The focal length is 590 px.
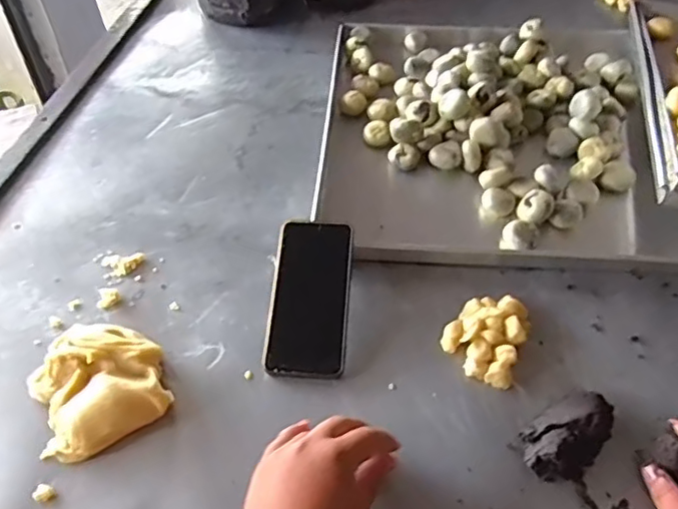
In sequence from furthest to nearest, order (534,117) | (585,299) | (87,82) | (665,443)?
(87,82), (534,117), (585,299), (665,443)

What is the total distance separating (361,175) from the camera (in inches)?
29.74

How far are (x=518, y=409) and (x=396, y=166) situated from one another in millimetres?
347

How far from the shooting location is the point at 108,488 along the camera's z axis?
491mm

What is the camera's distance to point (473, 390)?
549 mm

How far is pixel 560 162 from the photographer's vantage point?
0.755 metres

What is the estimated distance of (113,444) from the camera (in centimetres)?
51.6

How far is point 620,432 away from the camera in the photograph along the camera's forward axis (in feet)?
1.713

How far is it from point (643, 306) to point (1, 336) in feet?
2.135

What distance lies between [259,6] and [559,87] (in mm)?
501

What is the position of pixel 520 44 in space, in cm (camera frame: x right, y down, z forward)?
(27.8, -32.2, 90.7)

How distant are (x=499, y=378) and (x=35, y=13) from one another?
172.6 cm

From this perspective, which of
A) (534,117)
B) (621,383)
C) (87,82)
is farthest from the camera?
(87,82)

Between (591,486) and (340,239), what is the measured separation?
1.058 feet

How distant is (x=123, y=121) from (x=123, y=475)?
20.51 inches

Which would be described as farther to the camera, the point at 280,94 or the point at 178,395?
the point at 280,94

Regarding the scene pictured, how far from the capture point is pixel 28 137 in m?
0.800

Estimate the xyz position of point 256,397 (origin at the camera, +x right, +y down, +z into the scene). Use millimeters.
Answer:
(-76, 132, 550)

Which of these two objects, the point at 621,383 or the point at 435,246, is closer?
the point at 621,383

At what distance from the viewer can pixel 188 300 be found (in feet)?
2.067

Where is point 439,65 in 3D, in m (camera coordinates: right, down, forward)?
(0.150, -0.283, 0.887)

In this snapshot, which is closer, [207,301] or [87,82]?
[207,301]

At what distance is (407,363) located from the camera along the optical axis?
0.568 metres
